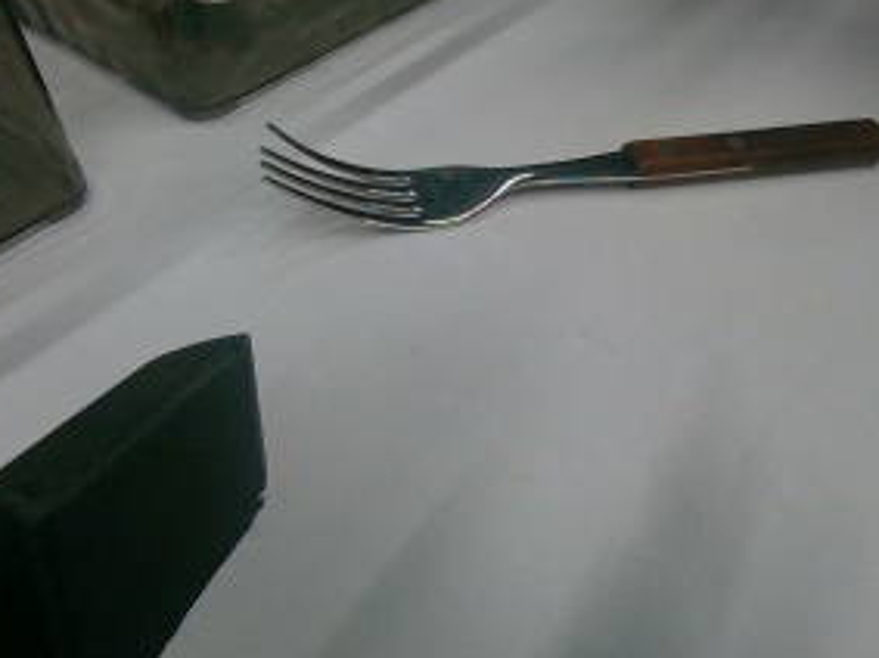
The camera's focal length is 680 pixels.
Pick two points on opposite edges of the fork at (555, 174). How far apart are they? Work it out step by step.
Actual size: about 17.4 cm
Opposite edges: (265, 177), (812, 172)
Size in pixels = sqrt((812 - 265)^2 + (177 - 172)^2) = 547 px
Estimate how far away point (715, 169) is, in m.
0.211
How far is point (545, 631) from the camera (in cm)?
12.2
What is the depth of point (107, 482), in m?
0.060
